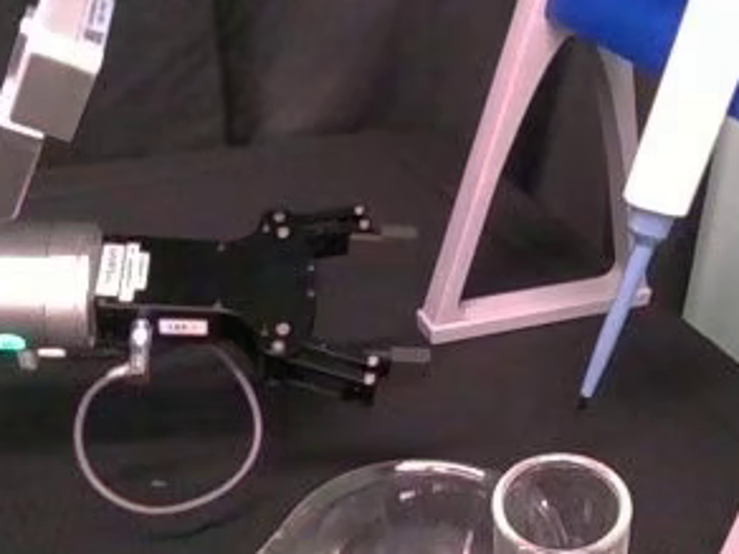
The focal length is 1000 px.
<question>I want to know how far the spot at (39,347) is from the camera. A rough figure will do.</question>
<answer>That's 45 cm.</answer>
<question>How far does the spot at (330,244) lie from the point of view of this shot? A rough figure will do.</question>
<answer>Somewhere near 50 cm.</answer>
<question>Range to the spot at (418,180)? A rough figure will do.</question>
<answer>Somewhere near 85 cm.</answer>
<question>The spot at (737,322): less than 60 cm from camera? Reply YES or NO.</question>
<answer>NO.</answer>
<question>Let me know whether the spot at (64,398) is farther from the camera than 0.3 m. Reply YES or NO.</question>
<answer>YES.</answer>
